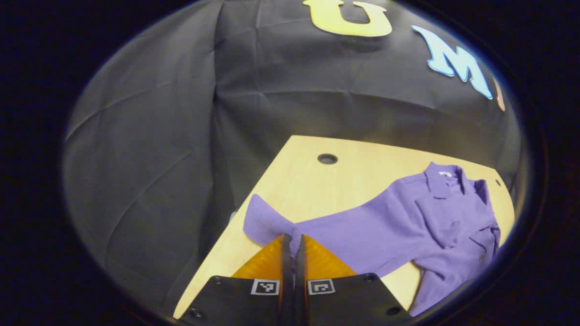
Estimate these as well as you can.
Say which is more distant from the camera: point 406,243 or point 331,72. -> Point 331,72.
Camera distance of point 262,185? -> Around 13.8 inches.
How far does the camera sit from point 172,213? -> Around 19.7 inches.
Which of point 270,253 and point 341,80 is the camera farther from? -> Point 341,80.
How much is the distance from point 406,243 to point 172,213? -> Around 30.7 inches.
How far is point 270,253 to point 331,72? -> Around 23.7 inches.
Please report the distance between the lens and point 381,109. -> Around 17.9 inches.
